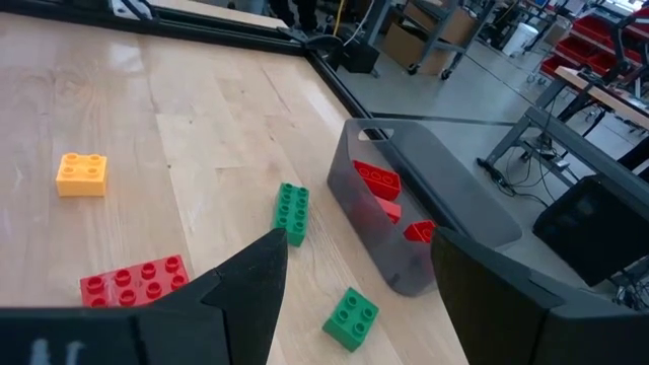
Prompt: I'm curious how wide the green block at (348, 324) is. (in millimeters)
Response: about 31 millimeters

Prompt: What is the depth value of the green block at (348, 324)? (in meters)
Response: about 0.261 meters

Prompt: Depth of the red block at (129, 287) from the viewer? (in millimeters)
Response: about 223 millimeters

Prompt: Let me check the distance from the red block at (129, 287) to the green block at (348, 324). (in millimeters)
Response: about 162 millimeters

